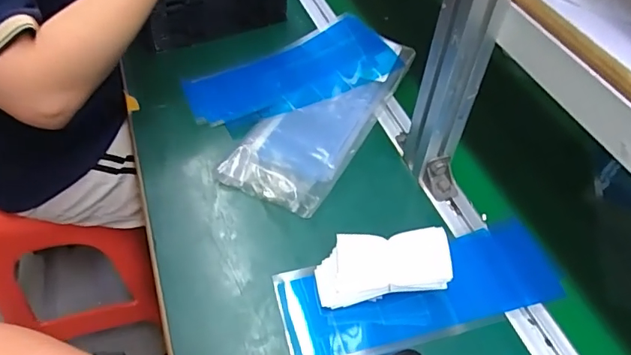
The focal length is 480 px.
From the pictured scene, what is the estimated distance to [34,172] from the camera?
2.371 ft

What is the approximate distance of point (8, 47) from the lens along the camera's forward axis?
17.97 inches

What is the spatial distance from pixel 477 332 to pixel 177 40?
0.54 meters

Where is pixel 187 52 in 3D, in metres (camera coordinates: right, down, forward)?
(-0.186, -0.182, 0.700)

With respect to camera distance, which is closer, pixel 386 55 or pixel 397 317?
pixel 397 317

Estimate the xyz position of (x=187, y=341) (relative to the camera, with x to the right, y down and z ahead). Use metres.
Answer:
(-0.113, 0.145, 0.428)

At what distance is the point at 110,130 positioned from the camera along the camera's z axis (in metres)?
0.73

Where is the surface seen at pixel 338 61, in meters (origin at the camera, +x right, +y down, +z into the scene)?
(0.032, -0.162, 0.669)

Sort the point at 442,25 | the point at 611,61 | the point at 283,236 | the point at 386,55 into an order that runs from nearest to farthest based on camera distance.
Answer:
the point at 611,61
the point at 442,25
the point at 283,236
the point at 386,55

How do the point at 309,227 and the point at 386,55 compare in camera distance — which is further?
the point at 386,55

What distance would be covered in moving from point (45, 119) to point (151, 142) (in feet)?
0.37

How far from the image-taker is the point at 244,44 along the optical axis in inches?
28.24

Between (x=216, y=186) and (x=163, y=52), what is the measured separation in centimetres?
26.3

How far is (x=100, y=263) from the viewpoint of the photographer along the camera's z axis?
1323 millimetres

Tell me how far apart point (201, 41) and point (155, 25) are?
0.226ft

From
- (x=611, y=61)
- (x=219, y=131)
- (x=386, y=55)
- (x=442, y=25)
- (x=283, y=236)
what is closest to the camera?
(x=611, y=61)

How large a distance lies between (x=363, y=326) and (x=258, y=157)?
0.22 meters

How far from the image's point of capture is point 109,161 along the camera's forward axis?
74.5 cm

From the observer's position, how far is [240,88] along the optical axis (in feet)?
2.08

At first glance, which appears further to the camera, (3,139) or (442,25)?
(3,139)

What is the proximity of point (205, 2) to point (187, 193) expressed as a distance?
30.1 cm

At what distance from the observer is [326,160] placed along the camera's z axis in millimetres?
543

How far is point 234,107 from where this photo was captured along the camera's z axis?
2.009ft
